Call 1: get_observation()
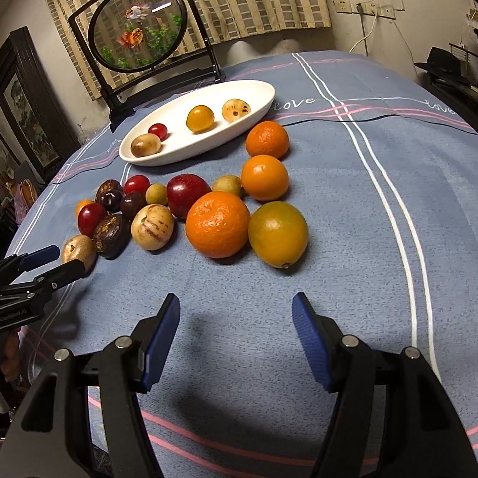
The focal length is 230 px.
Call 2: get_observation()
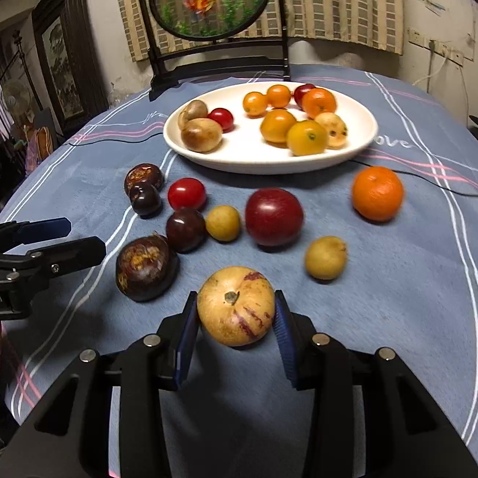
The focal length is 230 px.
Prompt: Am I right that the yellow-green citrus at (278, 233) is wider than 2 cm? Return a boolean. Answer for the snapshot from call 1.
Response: True

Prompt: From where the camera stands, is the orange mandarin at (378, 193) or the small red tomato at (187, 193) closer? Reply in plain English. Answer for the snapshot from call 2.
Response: The orange mandarin is the nearer one.

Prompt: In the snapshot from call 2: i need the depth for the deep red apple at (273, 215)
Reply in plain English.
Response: About 13 cm.

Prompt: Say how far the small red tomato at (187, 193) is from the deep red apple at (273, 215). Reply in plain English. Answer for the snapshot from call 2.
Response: About 8 cm, straight-line.

